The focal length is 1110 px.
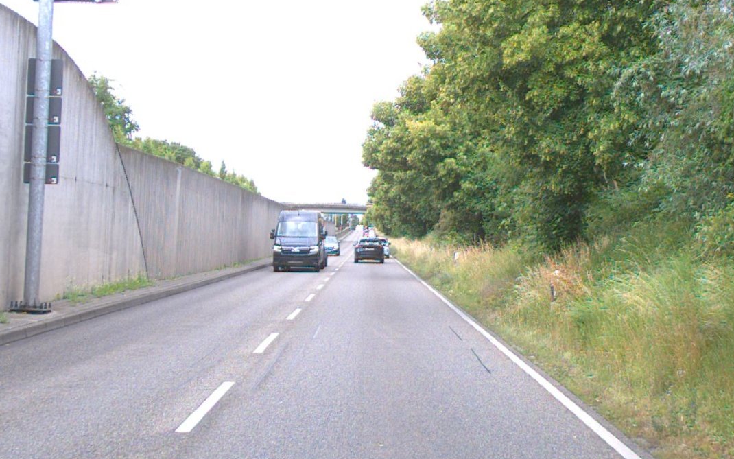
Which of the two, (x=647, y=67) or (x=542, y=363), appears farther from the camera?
(x=647, y=67)

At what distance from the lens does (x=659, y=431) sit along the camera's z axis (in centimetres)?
871

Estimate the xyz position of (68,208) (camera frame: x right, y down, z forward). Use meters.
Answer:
(-5.80, -0.38, 21.74)

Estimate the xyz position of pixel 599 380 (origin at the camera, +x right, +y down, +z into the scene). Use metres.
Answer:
(2.47, 1.53, 11.71)

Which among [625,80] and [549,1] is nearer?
[625,80]

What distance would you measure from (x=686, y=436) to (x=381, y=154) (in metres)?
35.0

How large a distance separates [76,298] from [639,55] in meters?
11.6

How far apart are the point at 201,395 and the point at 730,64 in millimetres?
8624

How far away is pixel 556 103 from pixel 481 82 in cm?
169

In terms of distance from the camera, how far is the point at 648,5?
21.1m

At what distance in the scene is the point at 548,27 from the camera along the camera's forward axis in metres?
21.8

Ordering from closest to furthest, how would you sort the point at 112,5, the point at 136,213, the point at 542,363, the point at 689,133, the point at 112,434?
the point at 112,434 < the point at 542,363 < the point at 689,133 < the point at 112,5 < the point at 136,213

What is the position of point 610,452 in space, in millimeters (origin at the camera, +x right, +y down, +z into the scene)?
(1782, 1553, 8039)

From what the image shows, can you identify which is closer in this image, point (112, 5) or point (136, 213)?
point (112, 5)

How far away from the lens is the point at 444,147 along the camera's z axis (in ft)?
133

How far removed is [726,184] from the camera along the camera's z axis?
16.4m

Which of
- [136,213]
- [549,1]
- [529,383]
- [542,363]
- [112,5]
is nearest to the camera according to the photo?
[529,383]

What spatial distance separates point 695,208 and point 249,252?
122 feet

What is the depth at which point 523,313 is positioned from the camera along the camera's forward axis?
731 inches

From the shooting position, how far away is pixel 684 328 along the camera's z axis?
11101 millimetres

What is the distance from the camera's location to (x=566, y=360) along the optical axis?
540 inches

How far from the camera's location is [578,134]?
71.0 feet

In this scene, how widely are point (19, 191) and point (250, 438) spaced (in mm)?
11582
